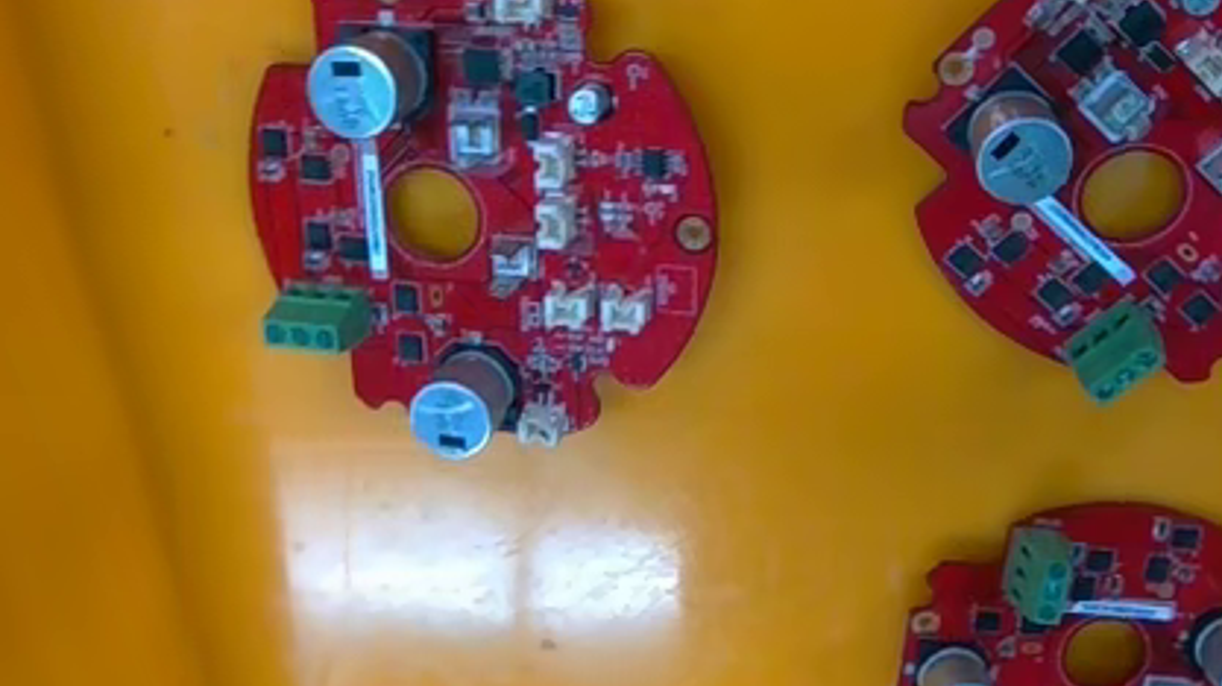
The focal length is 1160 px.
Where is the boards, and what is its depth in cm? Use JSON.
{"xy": [484, 206], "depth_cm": 21.5}
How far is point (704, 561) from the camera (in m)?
0.260
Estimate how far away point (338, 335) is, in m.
0.217
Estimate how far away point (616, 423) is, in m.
0.246
